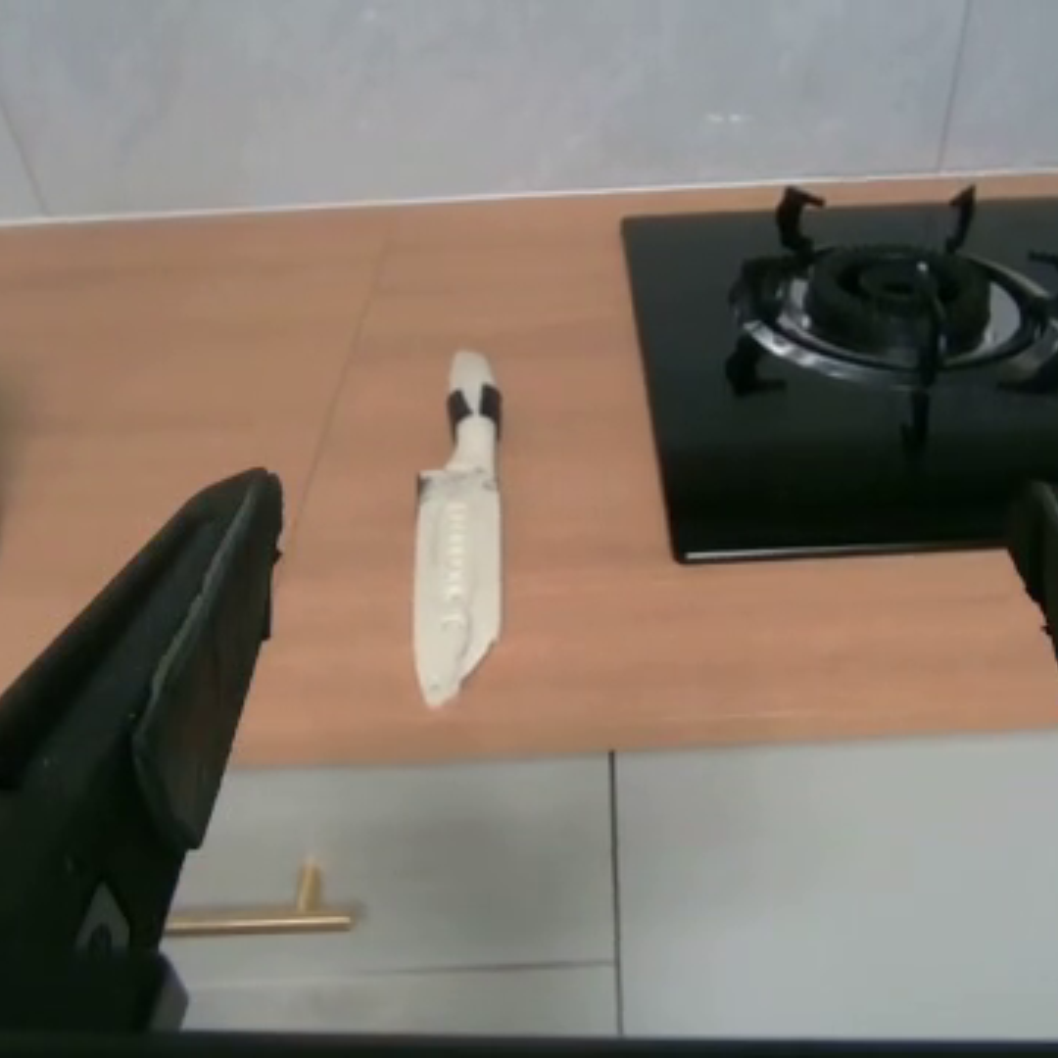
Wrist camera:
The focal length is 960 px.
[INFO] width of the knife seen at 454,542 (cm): 4.3
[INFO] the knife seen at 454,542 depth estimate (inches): 18.3
